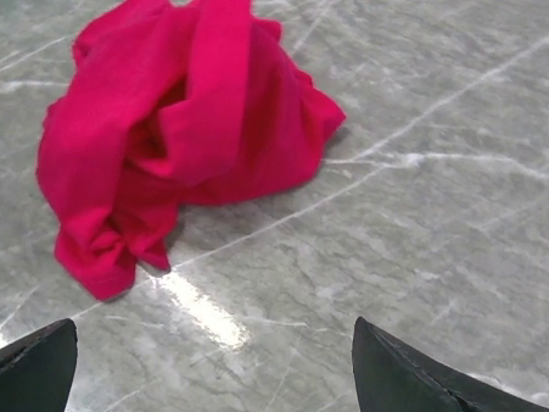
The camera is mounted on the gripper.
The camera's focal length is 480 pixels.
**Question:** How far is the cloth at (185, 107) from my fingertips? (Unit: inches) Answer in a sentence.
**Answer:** From the end effector fingertips to the cloth it is 7.8 inches.

